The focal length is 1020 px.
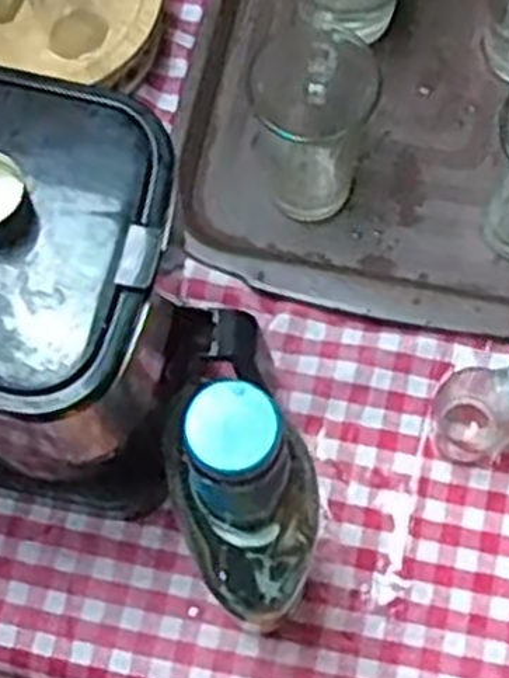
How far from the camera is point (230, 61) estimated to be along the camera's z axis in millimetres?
685

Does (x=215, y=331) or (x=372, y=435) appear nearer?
(x=215, y=331)

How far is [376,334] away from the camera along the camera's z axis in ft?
2.024

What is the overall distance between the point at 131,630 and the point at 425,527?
0.588ft

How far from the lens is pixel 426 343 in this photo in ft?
2.021

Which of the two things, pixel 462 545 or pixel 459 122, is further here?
pixel 459 122

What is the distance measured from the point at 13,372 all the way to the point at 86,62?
1.075ft

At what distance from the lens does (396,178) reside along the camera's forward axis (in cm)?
65.5

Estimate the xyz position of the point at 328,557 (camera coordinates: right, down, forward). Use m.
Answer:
(0.043, 0.126, 0.581)

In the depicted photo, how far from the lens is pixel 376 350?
0.612 metres

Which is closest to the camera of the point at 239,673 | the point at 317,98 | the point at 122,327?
the point at 122,327

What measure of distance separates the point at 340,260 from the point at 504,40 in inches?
6.87

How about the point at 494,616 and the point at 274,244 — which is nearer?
the point at 494,616

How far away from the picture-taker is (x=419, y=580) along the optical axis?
577mm

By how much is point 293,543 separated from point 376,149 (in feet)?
1.076

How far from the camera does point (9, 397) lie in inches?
14.30

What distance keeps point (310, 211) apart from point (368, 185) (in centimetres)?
4.1

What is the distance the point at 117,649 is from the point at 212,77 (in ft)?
1.208

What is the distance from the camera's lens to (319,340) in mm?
615

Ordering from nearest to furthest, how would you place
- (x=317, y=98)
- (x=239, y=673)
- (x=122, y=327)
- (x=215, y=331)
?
(x=122, y=327) → (x=215, y=331) → (x=239, y=673) → (x=317, y=98)

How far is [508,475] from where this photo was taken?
0.593m

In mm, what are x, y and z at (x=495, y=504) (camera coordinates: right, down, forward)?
(141, 97, 589)

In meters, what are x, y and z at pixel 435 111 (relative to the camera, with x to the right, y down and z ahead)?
(0.118, -0.148, 0.670)
